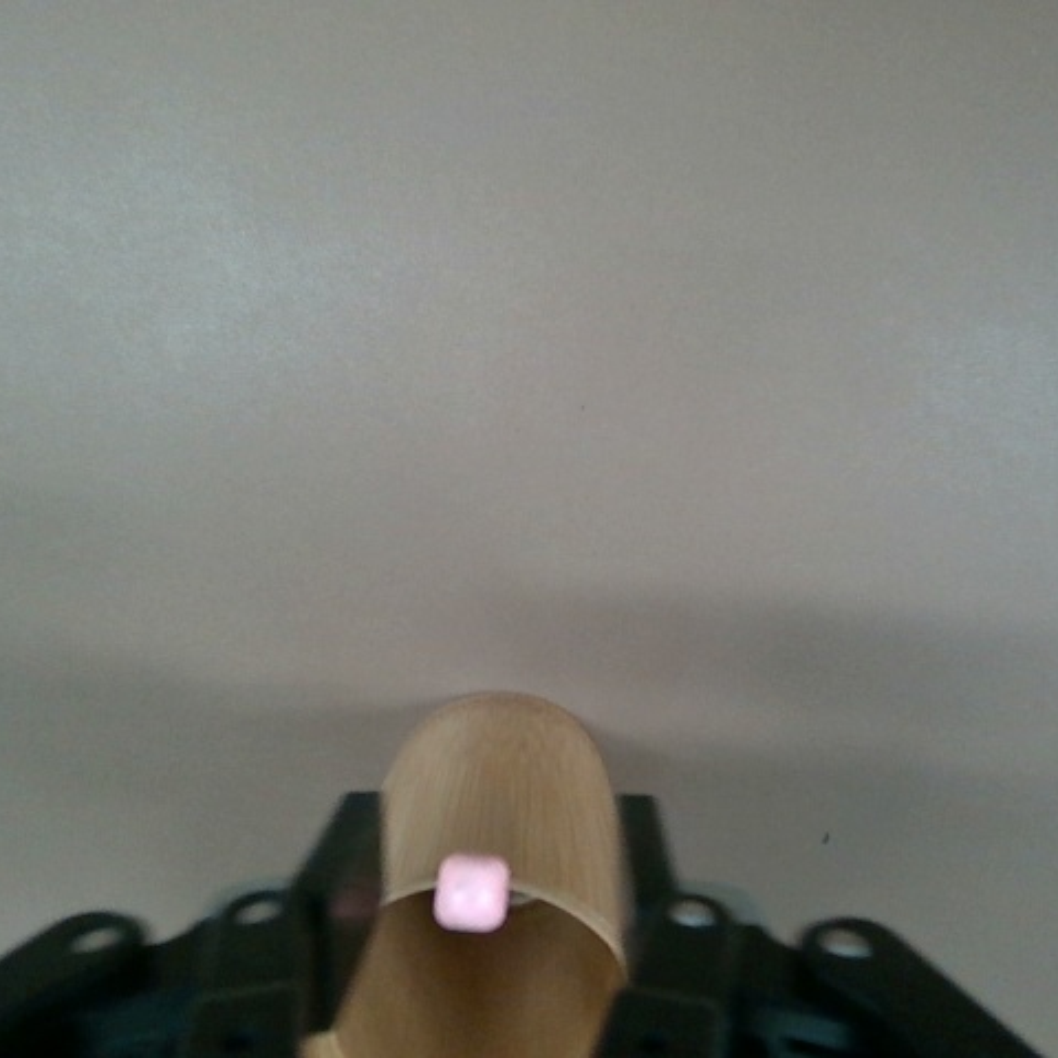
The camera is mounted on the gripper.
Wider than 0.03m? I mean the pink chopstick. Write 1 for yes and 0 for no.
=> 0
